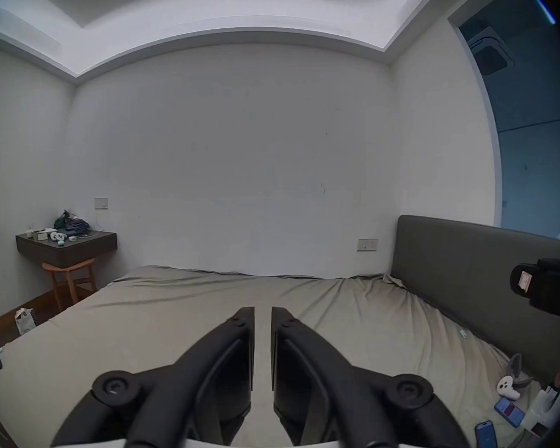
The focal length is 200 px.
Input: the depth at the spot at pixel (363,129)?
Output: 4.3 feet.
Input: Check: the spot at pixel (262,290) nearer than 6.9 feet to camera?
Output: Yep.
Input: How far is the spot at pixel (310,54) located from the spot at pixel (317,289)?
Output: 5.9 feet.
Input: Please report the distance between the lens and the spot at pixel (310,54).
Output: 4.0 feet.
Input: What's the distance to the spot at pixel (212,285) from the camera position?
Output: 3.7 feet.
